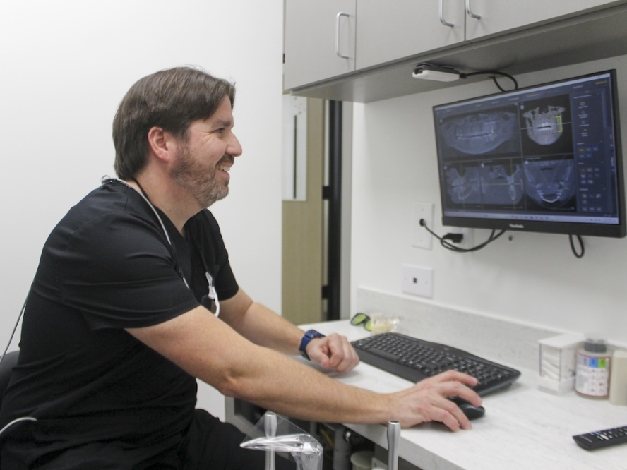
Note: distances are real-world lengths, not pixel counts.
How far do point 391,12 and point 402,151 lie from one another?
569 millimetres

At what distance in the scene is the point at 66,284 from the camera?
3.57 feet

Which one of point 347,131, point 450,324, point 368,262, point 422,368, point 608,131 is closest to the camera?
point 608,131

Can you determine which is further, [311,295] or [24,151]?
[311,295]

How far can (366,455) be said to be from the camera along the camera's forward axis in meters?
1.30

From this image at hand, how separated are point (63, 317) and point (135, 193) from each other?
30 cm

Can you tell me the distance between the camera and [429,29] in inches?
48.7

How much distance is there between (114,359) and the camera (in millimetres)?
1122

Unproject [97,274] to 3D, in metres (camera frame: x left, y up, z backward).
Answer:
(0.41, -0.07, -1.04)

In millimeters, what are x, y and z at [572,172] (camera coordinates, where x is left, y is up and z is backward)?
(-577, 139, -1205)

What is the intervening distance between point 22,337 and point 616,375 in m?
1.30

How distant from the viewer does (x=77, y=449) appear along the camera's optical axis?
108 centimetres

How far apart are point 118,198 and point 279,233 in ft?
4.33

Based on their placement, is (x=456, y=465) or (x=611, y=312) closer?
(x=456, y=465)

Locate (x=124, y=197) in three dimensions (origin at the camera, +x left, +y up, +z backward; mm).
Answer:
(402, 79, -1164)

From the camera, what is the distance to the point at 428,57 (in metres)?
1.28

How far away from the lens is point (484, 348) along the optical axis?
5.10 feet

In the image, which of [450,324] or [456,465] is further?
[450,324]

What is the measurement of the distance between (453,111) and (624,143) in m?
0.42

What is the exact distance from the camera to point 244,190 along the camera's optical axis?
2.34 metres

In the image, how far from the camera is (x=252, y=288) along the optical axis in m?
2.40

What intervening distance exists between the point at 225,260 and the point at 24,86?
3.15 ft

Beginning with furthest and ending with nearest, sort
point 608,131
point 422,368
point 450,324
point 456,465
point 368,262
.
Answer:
point 368,262 > point 450,324 > point 422,368 > point 608,131 > point 456,465
